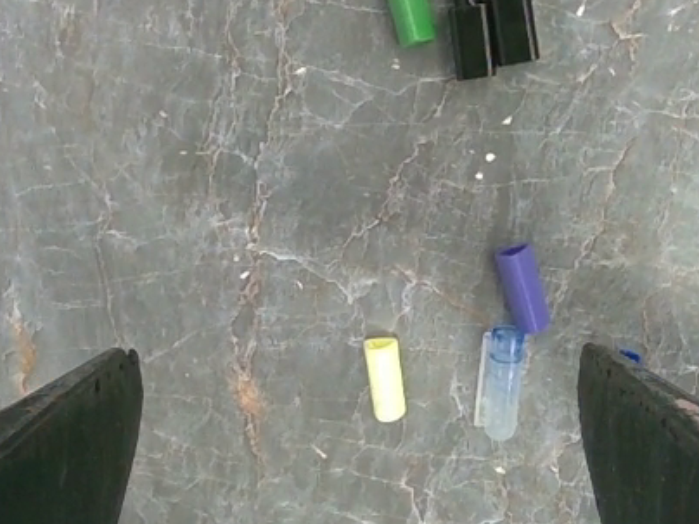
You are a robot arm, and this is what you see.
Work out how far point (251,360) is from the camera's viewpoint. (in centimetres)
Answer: approx. 29.8cm
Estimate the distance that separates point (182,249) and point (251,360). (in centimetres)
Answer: approx. 5.1cm
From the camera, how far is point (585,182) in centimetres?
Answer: approx. 25.3cm
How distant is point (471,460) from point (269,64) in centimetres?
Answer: approx. 16.7cm
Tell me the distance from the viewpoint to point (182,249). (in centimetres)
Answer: approx. 29.1cm
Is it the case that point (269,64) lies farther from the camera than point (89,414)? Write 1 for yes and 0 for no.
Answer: 1
